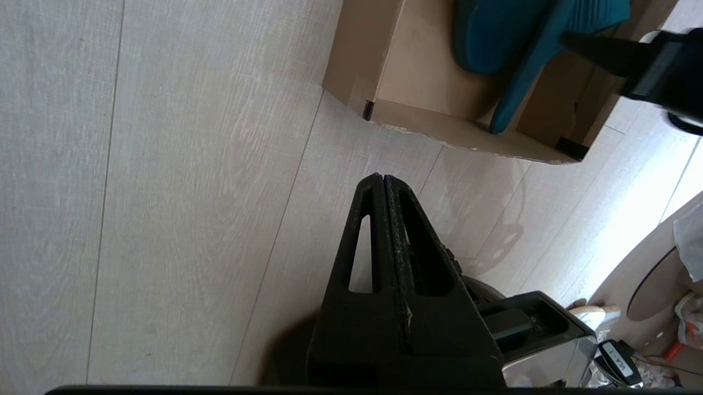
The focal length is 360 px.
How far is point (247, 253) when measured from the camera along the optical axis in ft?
1.488

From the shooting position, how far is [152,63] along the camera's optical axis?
305 mm

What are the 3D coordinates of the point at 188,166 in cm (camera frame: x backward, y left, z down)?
(-36.5, 16.7, -3.7)

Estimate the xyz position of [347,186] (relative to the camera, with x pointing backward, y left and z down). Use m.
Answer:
(-0.457, 0.005, -0.020)

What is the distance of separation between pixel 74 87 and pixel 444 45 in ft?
1.198

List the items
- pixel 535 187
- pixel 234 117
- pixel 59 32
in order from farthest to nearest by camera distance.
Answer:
pixel 535 187, pixel 234 117, pixel 59 32

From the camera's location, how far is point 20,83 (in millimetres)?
277

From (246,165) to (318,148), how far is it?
0.084 meters

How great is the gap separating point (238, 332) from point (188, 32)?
0.406 m

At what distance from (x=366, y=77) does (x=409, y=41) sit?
0.358 feet

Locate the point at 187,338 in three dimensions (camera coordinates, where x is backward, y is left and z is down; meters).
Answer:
(-0.493, 0.229, 0.190)

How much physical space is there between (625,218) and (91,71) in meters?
0.966

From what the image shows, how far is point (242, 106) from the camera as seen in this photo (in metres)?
0.353

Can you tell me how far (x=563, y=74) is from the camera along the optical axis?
459 millimetres

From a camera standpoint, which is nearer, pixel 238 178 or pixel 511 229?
pixel 238 178

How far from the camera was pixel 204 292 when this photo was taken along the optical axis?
0.461 m

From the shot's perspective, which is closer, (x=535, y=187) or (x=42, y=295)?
(x=42, y=295)

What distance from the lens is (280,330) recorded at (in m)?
0.558

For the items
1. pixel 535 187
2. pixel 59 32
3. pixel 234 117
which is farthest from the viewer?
pixel 535 187

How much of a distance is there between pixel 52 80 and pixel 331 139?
254mm

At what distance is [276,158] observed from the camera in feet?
1.309

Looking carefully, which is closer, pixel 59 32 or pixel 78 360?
pixel 59 32

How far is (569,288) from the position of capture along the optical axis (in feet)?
2.804
